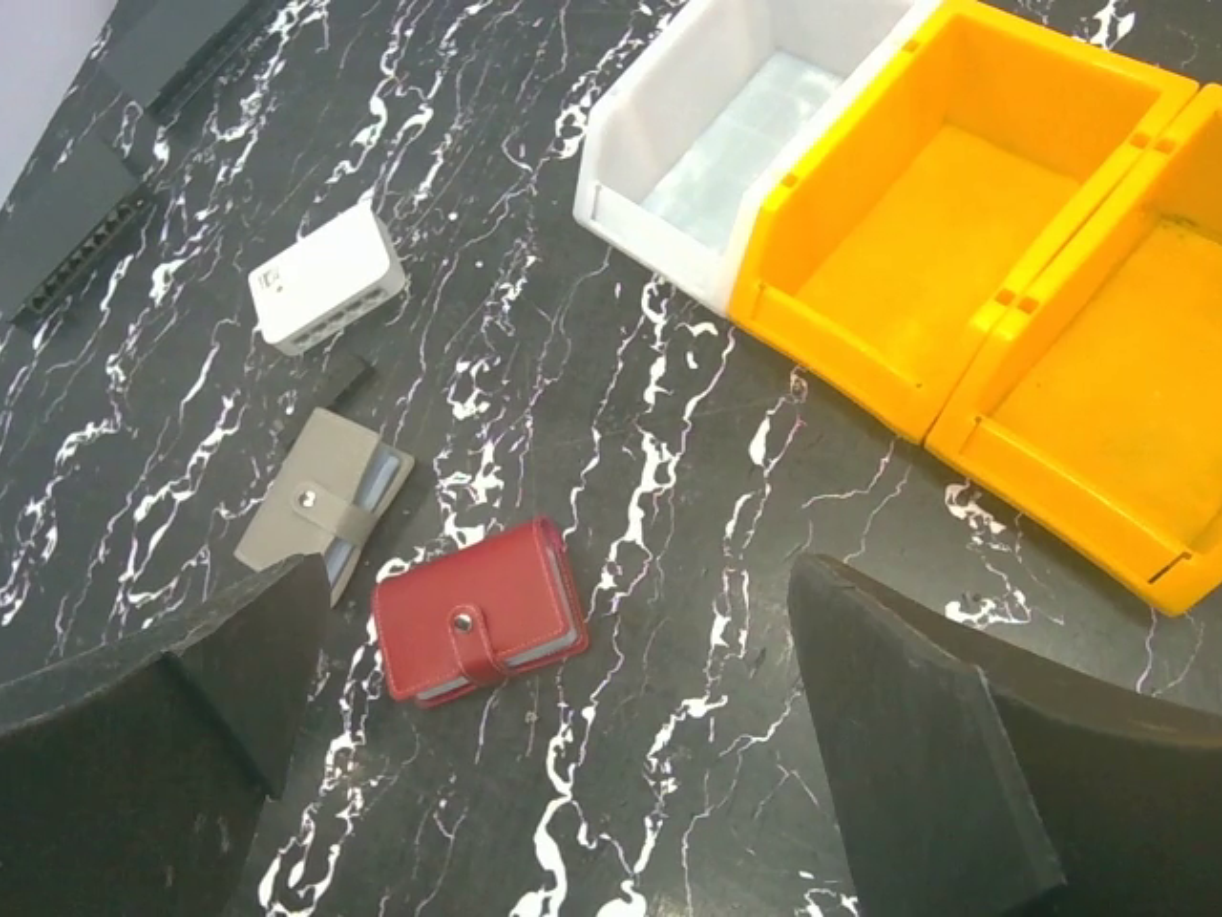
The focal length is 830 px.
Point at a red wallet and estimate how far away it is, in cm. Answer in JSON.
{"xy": [478, 616], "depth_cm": 42.3}
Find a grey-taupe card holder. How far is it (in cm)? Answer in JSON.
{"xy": [342, 476], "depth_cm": 48.4}
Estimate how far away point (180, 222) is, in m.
0.67
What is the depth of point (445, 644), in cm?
42.8
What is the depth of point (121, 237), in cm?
69.1
